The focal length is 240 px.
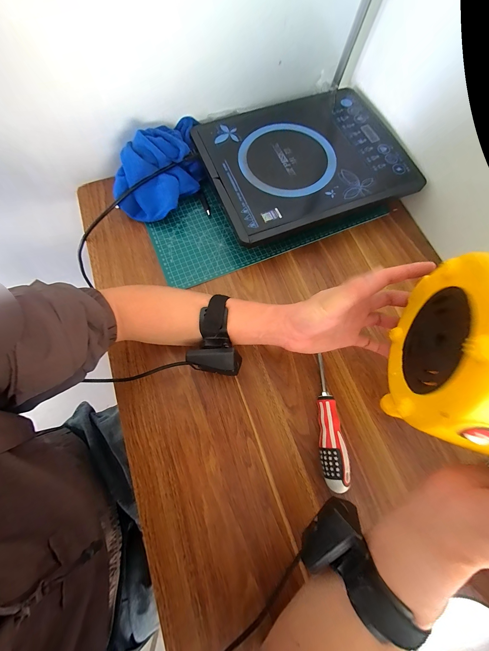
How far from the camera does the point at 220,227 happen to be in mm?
451

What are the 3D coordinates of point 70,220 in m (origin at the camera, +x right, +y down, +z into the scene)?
(-0.402, -0.243, 0.554)

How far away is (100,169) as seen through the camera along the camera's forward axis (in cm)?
48.0

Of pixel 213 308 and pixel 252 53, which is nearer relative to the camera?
pixel 213 308

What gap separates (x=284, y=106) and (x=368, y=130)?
0.170 m

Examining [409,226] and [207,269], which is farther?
[409,226]

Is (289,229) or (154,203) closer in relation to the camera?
(289,229)

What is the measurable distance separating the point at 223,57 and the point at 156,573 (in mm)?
744

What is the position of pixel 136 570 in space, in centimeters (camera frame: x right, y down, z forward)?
(-17.8, 40.4, 39.5)

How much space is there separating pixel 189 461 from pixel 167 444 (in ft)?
0.124

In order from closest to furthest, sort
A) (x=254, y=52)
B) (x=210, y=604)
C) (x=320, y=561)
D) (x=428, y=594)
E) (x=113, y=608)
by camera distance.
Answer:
(x=428, y=594)
(x=320, y=561)
(x=210, y=604)
(x=113, y=608)
(x=254, y=52)

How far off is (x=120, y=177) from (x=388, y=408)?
0.546 m

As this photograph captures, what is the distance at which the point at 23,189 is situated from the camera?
47.8cm

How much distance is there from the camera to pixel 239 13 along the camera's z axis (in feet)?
1.107

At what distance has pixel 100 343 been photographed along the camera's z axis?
10.70 inches

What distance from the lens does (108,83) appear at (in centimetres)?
34.7

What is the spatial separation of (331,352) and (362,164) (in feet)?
1.109

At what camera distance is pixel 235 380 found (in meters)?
0.365

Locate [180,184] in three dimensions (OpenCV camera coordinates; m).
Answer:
(-0.116, -0.258, 0.438)

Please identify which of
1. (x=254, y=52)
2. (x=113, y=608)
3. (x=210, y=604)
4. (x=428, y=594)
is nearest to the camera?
(x=428, y=594)

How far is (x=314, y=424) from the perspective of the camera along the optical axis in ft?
1.148

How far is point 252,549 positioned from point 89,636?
0.173m

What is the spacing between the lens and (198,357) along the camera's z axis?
1.019 feet
